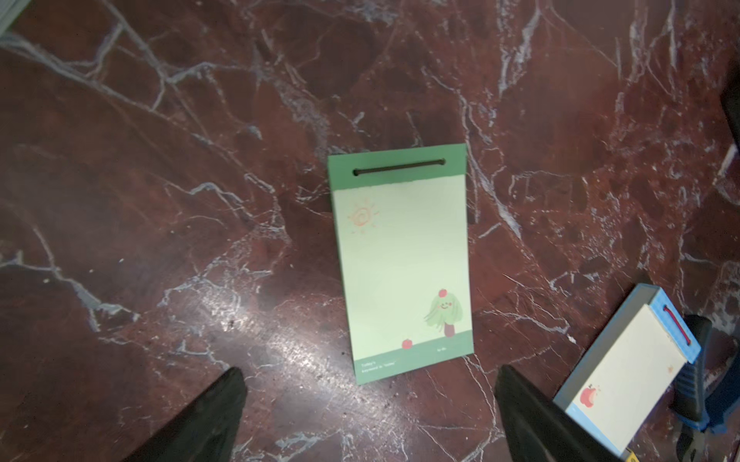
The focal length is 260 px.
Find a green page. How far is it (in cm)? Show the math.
Position in the image: (399, 209)
Opposite edges: (396, 150), (415, 368)
Apparent span = √((415 − 396)² + (368 − 150)²) = 219 px
Physical span ≈ 14.1 cm
Depth = focal length × physical span / apparent span = 260 × 14.1 / 219 = 16.7 cm
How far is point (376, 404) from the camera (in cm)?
19.7
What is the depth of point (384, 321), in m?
0.17
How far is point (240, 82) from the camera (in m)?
0.15
